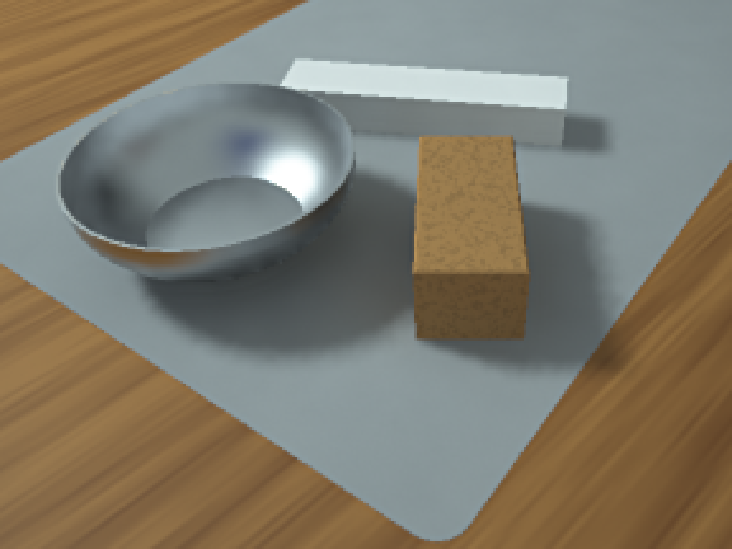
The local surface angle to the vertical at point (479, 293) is 0°.
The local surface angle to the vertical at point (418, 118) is 0°.
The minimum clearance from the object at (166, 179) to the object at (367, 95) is 2.2 cm.
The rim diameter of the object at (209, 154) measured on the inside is 9.4 cm.
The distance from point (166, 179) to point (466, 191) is 11.8 cm.
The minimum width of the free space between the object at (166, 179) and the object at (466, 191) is 2.1 cm.
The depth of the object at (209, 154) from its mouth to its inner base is 2.9 cm.
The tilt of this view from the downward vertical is 47°.
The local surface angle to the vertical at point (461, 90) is 88°.
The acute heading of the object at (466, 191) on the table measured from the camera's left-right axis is 86°.
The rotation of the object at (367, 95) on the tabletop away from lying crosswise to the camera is 13°.
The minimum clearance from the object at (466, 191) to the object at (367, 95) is 3.8 cm.
